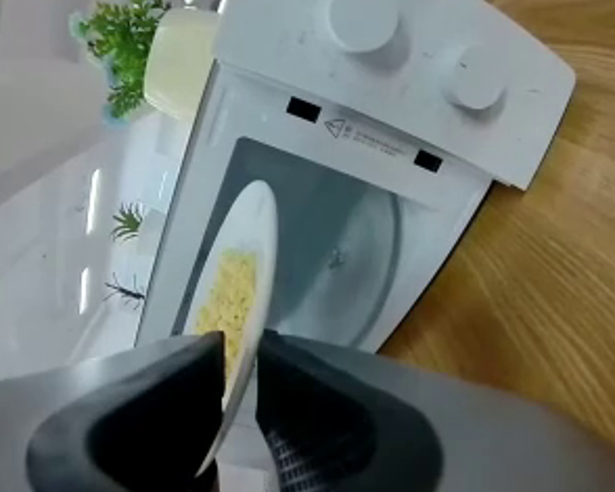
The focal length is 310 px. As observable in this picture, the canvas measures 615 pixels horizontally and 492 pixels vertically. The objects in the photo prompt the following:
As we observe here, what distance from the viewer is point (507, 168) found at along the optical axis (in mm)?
204

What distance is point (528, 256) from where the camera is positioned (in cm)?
22.0

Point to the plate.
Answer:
[241, 262]

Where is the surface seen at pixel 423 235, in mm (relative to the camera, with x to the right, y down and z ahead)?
(101, -7, 276)

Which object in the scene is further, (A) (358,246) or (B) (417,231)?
(A) (358,246)

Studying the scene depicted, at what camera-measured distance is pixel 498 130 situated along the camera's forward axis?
187 millimetres

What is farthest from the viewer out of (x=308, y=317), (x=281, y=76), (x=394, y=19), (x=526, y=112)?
(x=308, y=317)

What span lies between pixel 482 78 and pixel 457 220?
5.03 inches

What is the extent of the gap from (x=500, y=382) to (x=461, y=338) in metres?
0.053

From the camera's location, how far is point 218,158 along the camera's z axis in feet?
0.671

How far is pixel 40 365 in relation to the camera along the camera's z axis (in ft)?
13.579

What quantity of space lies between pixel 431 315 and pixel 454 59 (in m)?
0.224

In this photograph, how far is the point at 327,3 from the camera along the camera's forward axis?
0.419 ft

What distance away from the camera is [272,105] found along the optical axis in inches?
7.51

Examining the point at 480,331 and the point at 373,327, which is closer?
the point at 480,331

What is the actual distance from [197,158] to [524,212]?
9.80 inches

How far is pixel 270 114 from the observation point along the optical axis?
194mm

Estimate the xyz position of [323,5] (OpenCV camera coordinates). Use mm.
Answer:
(13, -121, 133)
